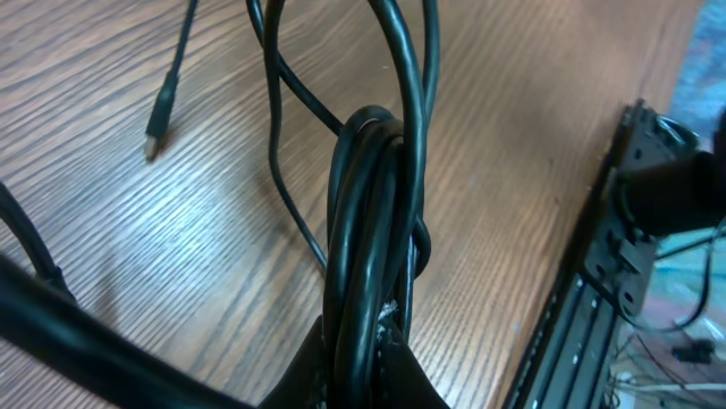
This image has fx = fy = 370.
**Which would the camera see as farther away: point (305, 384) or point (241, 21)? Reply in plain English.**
Point (241, 21) is more distant.

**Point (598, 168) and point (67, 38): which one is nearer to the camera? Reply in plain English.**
Point (67, 38) is nearer the lens.

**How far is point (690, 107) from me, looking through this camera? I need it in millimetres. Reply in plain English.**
729 millimetres or so.

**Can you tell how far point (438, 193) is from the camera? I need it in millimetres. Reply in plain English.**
I'd say 292 millimetres.

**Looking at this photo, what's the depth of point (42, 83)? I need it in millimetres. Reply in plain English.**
Its depth is about 206 millimetres.

